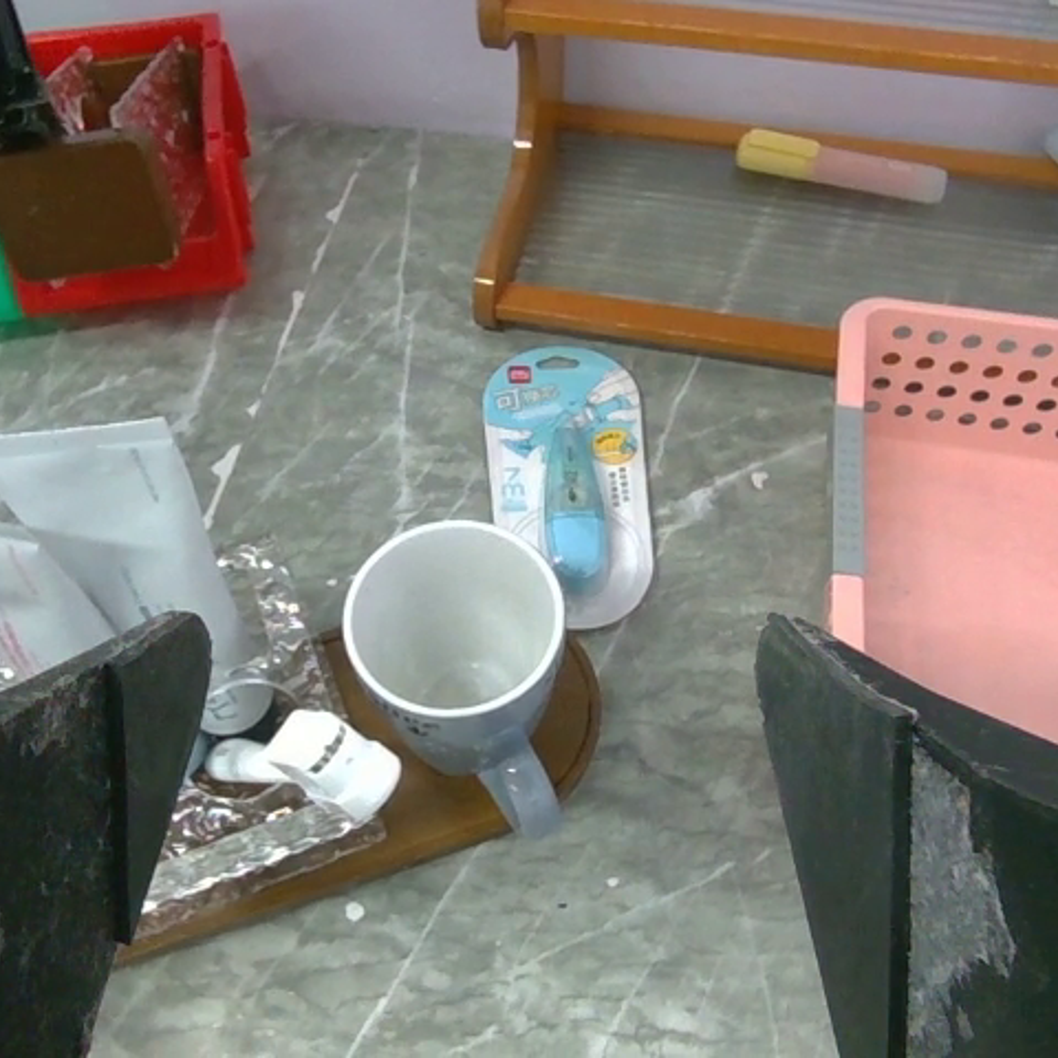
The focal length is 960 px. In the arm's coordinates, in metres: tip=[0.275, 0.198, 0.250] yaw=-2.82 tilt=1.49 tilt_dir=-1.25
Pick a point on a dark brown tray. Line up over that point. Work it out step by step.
Dark brown tray: pixel (441, 816)
Where the gripper would land: (524, 959)
Gap right in the image ≈ -0.029 m
Gap up in the image ≈ 0.046 m
Image right, in the arm's axes = (cos(yaw), sin(yaw)) = (cos(-2.82), sin(-2.82)) = (-0.949, -0.316)
Image up, in the arm's axes = (-sin(yaw), cos(yaw)) = (0.316, -0.949)
Move = gap right × image right + gap up × image up = -0.029 × (-0.949, -0.316) + 0.046 × (0.316, -0.949) = (0.042, -0.034) m
Target = tip + move = (0.275, 0.198) + (0.042, -0.034) = (0.317, 0.164) m
Length of the move = √(0.042² + (-0.034)²) = 0.054 m
Already lined up (within 0.02 m)? 0.054 ≥ 0.02, so no
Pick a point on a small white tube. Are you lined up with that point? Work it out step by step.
Small white tube: pixel (91, 483)
Where the gripper would land: (524, 959)
Gap right in the image ≈ -0.103 m
Gap up in the image ≈ 0.077 m
Image right, in the arm's axes = (cos(yaw), sin(yaw)) = (cos(-2.82), sin(-2.82)) = (-0.949, -0.316)
Image up, in the arm's axes = (-sin(yaw), cos(yaw)) = (0.316, -0.949)
Move = gap right × image right + gap up × image up = -0.103 × (-0.949, -0.316) + 0.077 × (0.316, -0.949) = (0.122, -0.041) m
Target = tip + move = (0.275, 0.198) + (0.122, -0.041) = (0.397, 0.157) m
Length of the move = √(0.122² + (-0.041)²) = 0.129 m
Lined up (within 0.02 m)? 0.129 ≥ 0.02, so no
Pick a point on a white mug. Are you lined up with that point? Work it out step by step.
White mug: pixel (455, 594)
Where the gripper would land: (524, 959)
Gap right in the image ≈ -0.021 m
Gap up in the image ≈ 0.101 m
Image right, in the arm's axes = (cos(yaw), sin(yaw)) = (cos(-2.82), sin(-2.82)) = (-0.949, -0.316)
Image up, in the arm's axes = (-sin(yaw), cos(yaw)) = (0.316, -0.949)
Move = gap right × image right + gap up × image up = -0.021 × (-0.949, -0.316) + 0.101 × (0.316, -0.949) = (0.052, -0.089) m
Target = tip + move = (0.275, 0.198) + (0.052, -0.089) = (0.327, 0.109) m
Length of the move = √(0.052² + (-0.089)²) = 0.103 m
Lined up (within 0.02 m)? 0.103 ≥ 0.02, so no
